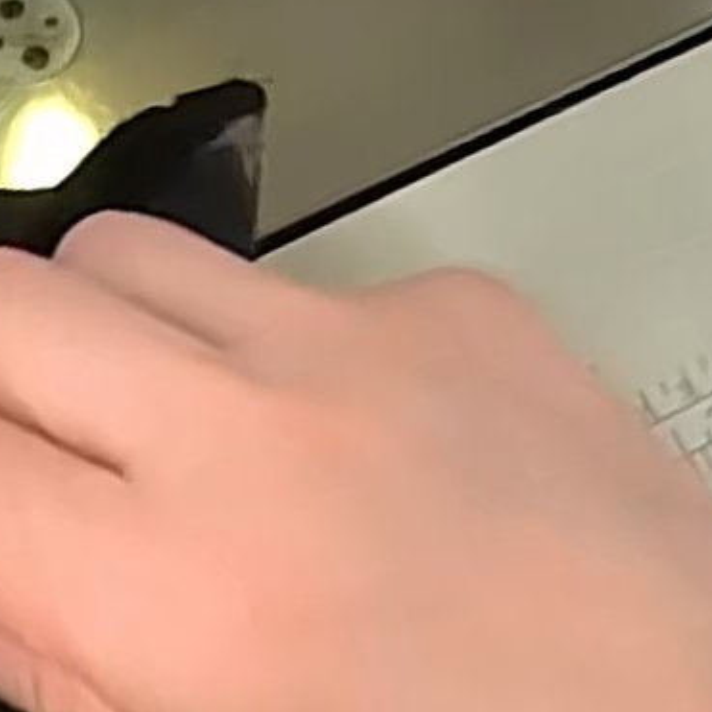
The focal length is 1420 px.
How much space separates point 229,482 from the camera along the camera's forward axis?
0.16 meters

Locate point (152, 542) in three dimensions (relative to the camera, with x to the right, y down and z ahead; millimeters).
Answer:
(-22, 20, 155)

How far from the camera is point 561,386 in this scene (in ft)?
0.59

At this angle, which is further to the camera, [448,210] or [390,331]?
[448,210]

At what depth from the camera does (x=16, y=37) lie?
1.089ft

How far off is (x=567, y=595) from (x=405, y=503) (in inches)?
0.81

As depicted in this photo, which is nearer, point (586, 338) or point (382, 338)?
point (382, 338)

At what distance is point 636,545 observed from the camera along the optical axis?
0.558ft

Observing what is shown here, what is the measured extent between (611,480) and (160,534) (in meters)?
0.06

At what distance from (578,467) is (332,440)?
3.2 cm

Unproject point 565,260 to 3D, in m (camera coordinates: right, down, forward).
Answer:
(0.047, -0.022, 0.327)

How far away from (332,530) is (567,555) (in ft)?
0.09

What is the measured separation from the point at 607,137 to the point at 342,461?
0.20 metres

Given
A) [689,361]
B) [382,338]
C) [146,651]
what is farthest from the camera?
[689,361]

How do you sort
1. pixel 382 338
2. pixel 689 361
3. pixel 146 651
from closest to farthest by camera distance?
1. pixel 146 651
2. pixel 382 338
3. pixel 689 361

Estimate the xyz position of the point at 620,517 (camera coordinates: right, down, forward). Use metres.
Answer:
(0.031, 0.019, 0.172)

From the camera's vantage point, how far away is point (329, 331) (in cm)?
17.4

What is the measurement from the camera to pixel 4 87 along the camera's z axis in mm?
327

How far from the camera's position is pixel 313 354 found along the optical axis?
0.17 meters

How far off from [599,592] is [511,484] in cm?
1.5

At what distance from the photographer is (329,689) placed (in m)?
0.15

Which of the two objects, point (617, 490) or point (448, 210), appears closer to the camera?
point (617, 490)

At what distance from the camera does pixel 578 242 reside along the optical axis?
12.93 inches
